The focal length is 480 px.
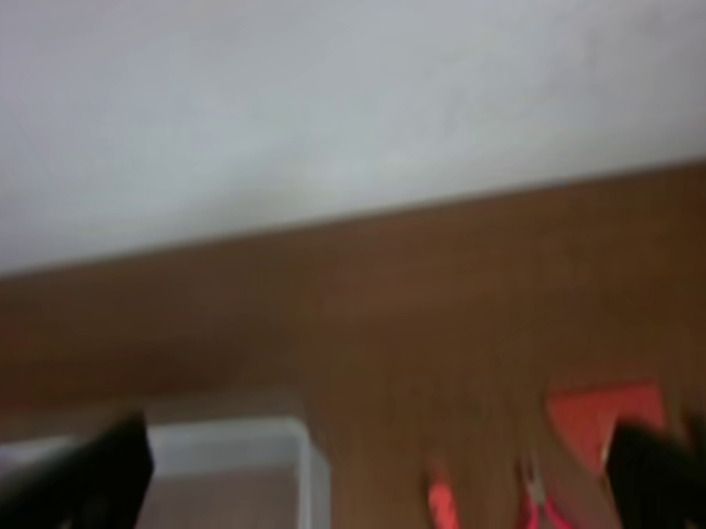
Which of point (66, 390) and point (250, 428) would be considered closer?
point (250, 428)

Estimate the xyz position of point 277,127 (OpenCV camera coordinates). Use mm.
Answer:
(-80, -147, 513)

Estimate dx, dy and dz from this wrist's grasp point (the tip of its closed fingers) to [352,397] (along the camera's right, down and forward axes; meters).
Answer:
(-0.004, 0.100, 0.388)

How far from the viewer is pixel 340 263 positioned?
0.583 m

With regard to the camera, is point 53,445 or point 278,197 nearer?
point 53,445

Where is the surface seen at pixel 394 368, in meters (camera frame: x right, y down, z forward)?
(0.044, 0.107, 0.489)

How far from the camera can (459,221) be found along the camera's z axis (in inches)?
22.50

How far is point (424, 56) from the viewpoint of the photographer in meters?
0.438

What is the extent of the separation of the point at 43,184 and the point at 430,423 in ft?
1.751

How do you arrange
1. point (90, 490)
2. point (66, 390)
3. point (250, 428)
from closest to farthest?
point (90, 490)
point (250, 428)
point (66, 390)

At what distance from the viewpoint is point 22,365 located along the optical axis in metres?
0.628

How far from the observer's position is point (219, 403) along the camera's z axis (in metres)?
0.521

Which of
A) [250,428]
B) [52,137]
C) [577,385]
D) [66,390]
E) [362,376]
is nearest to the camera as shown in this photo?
[250,428]

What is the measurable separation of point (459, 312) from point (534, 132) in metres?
0.211

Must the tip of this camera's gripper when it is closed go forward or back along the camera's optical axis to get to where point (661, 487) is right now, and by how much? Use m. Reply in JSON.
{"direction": "back", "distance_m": 0.020}

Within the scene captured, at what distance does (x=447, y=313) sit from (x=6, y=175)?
0.544 meters

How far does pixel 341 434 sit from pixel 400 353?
99mm

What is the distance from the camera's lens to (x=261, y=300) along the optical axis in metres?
0.583

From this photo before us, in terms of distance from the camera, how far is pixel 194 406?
527mm

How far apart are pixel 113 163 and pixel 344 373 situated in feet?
1.180

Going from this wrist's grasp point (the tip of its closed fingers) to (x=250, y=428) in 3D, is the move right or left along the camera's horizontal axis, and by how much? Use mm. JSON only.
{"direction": "left", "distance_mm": 85}

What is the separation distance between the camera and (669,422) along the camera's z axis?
1.290 ft

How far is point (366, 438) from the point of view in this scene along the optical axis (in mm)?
456

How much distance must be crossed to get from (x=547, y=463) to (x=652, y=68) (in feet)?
1.245

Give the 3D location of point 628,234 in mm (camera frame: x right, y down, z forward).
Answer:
(299, -32, 501)

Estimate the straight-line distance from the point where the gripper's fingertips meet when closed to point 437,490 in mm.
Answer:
356

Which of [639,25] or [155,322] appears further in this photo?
[155,322]
